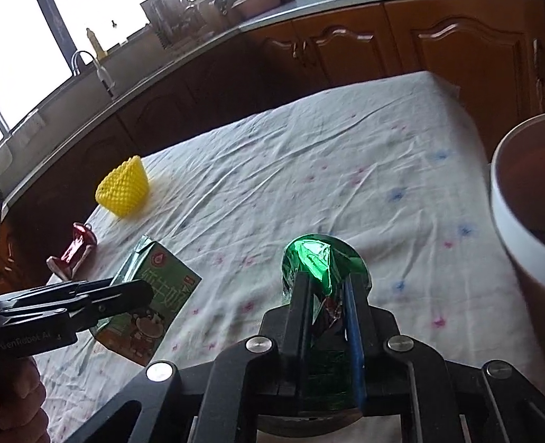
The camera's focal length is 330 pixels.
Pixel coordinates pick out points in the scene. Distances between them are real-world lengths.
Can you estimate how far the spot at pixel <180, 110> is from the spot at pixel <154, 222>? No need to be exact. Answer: 1132 millimeters
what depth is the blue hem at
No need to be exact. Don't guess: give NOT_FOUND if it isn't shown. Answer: NOT_FOUND
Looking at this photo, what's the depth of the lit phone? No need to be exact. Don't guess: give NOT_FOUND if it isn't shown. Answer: NOT_FOUND
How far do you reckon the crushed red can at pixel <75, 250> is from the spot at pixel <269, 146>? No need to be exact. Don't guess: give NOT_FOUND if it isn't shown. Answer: 346 millimeters
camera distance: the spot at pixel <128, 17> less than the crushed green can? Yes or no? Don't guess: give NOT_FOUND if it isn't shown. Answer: no
